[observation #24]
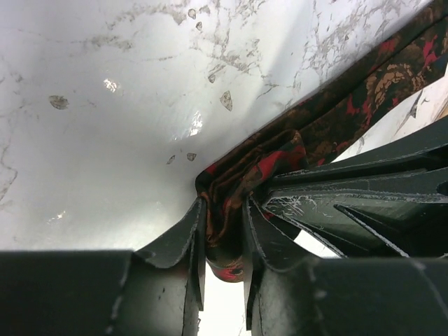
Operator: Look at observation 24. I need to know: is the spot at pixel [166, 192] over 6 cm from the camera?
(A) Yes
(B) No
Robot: A
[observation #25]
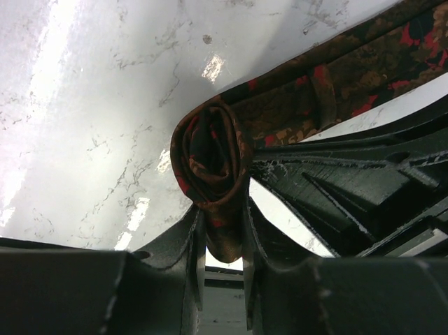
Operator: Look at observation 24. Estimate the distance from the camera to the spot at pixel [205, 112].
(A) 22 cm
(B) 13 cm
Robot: B
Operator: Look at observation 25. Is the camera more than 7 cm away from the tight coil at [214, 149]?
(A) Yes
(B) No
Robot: A
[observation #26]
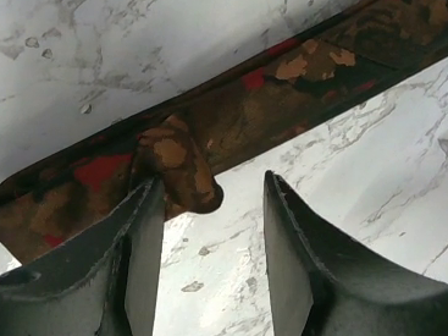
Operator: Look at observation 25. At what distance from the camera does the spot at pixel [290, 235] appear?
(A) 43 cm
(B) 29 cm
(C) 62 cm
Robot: B
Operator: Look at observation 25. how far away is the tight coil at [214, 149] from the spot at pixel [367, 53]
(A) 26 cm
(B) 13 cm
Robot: B
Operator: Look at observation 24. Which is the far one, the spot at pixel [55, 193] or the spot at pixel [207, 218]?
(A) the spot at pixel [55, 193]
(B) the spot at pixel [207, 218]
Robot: B
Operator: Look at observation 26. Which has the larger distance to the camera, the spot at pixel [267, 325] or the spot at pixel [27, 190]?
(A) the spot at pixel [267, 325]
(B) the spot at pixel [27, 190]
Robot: A
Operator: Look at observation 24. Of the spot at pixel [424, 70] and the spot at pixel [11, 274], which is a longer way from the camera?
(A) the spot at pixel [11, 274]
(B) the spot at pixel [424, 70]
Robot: B
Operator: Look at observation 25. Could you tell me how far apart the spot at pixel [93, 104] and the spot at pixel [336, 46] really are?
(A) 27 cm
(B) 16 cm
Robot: B
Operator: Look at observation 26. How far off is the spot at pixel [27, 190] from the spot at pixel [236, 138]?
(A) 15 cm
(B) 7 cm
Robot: B
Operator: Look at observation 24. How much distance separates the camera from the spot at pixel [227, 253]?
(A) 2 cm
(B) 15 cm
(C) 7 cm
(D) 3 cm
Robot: B
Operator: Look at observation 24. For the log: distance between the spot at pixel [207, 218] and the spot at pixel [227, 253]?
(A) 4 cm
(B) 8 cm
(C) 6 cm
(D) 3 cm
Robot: D
